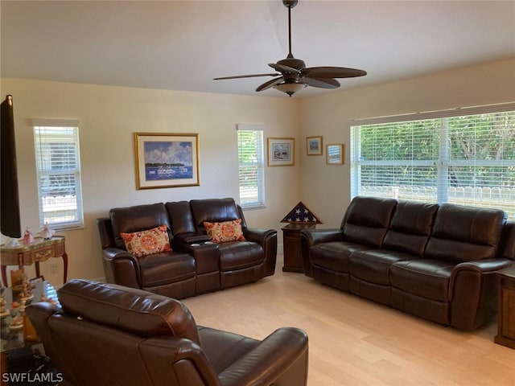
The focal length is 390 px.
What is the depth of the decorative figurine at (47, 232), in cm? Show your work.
Opposite edges: (42, 226), (51, 237)
True size: about 14.6 cm
Size in pixels = sqrt((51 - 42)^2 + (237 - 226)^2) = 14 px
Distance from the camera = focal length * true size / size in pixels = 390 * 14.6 / 14 = 406.7 cm
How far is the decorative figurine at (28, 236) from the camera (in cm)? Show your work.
Opposite edges: (27, 228), (27, 245)
True size: about 16.2 cm
Size in pixels = 245 - 228 = 17 px
Distance from the camera = focal length * true size / size in pixels = 390 * 16.2 / 17 = 371.6 cm
